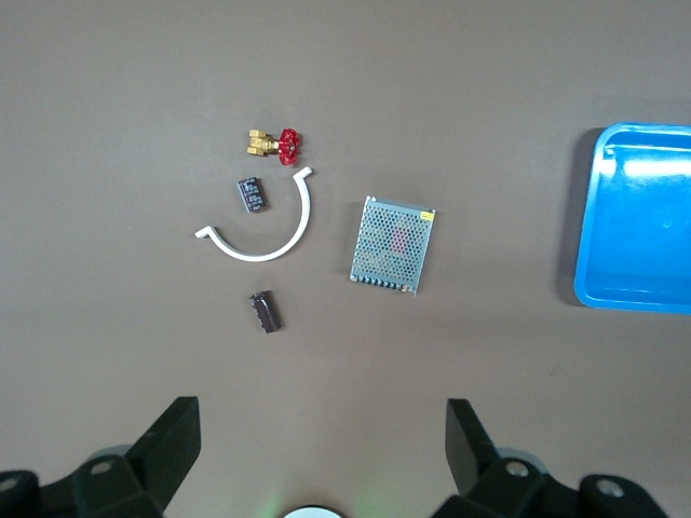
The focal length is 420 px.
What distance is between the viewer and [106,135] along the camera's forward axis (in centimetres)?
62.9

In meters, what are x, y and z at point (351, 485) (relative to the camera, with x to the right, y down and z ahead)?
(0.004, 0.374, 0.702)

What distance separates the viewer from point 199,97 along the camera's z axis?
61.6 centimetres

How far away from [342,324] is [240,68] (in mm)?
412

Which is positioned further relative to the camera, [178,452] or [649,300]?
[649,300]

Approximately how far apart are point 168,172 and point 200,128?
3.21 inches

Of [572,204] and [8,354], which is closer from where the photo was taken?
[572,204]

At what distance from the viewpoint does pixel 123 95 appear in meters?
0.619

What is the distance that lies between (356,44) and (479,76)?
182 mm

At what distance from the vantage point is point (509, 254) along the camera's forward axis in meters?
0.634

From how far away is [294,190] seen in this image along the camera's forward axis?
63.1cm

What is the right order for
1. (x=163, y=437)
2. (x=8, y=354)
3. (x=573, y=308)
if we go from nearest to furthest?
(x=163, y=437) → (x=573, y=308) → (x=8, y=354)

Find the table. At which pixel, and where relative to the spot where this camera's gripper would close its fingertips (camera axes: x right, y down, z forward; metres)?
[485, 108], offset (0.208, -0.287, 0.439)

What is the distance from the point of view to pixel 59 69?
61.7cm

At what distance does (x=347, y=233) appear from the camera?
0.638 metres

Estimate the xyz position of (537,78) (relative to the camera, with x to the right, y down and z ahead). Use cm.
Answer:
(27.0, -26.6, 59.5)

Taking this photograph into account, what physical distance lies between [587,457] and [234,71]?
820 millimetres

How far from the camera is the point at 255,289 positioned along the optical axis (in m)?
0.657
